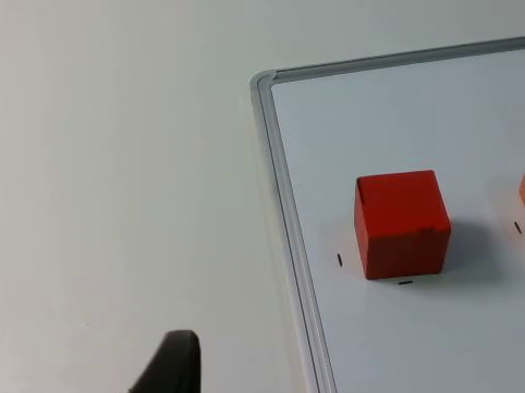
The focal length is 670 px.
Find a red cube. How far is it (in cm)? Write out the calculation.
Pixel: (402, 223)
Edges: (397, 173), (407, 275)
Apparent span = sqrt((407 - 397)^2 + (275 - 173)^2) = 102 px
Physical span: about 6.8 cm
Distance = focal length * physical span / apparent span = 670 * 6.8 / 102 = 44.7 cm
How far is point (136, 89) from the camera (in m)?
0.607
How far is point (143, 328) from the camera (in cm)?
44.3
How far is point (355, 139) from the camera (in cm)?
53.7
